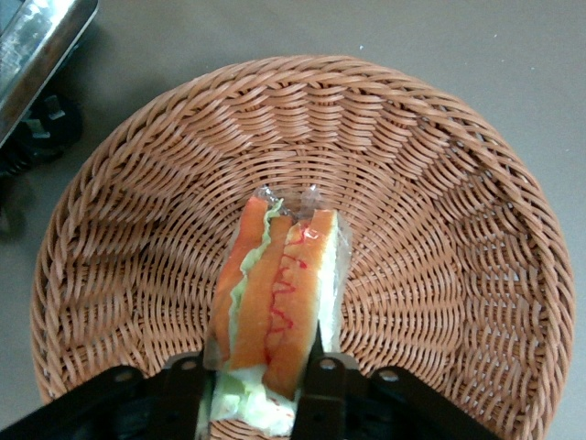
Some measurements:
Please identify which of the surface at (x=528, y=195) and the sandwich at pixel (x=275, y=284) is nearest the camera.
The sandwich at pixel (x=275, y=284) sits closer.

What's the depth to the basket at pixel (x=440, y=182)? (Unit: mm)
The camera is 212 millimetres from the basket at pixel (x=440, y=182).

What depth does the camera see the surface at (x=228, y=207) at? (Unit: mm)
222 millimetres.

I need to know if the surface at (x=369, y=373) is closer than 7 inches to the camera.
No

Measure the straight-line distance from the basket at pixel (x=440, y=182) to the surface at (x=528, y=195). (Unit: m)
It comes to 0.046 metres.

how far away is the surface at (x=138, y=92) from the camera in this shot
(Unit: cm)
Close to 22.7 centimetres.

